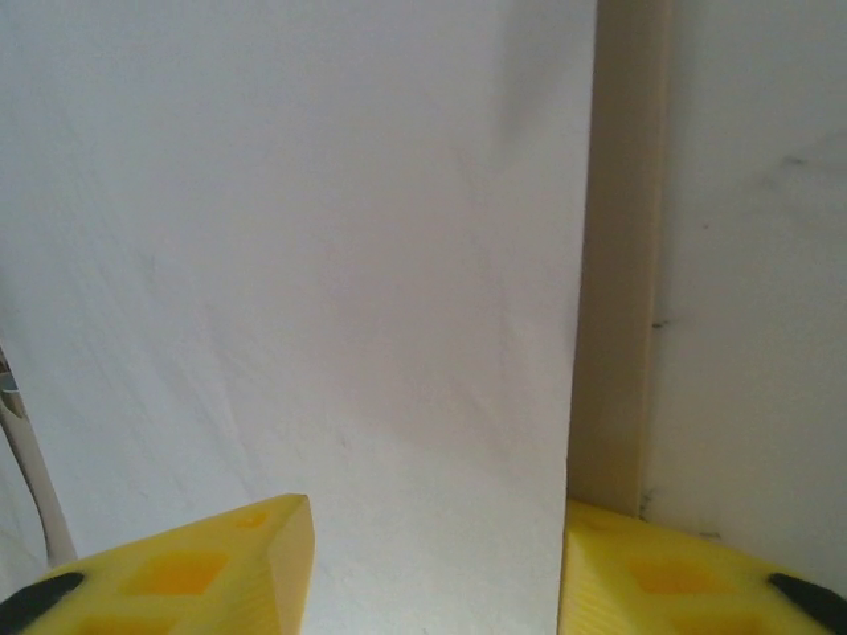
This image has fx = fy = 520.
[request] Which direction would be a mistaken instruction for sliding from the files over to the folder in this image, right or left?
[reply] left
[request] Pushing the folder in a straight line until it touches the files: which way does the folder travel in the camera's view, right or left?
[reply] left
